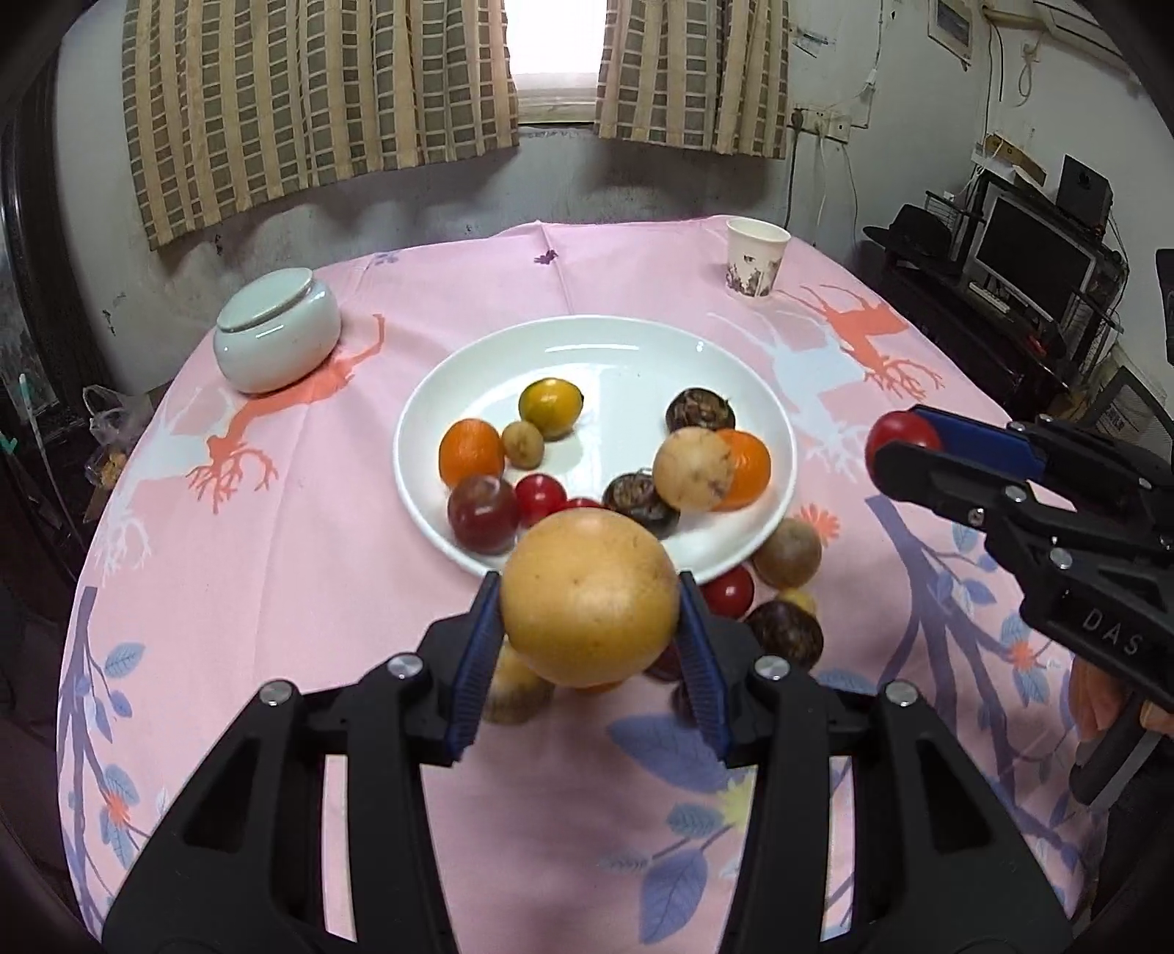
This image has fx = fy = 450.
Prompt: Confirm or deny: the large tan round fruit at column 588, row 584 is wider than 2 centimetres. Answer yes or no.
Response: yes

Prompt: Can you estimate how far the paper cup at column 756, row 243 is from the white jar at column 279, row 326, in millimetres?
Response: approx. 463 millimetres

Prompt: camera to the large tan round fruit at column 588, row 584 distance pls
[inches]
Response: approx. 3.8 inches

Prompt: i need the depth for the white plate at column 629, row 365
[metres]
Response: approx. 0.357 metres

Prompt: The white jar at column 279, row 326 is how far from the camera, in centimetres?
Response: approx. 31.5 centimetres

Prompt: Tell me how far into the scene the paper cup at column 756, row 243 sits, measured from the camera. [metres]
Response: approx. 0.398 metres

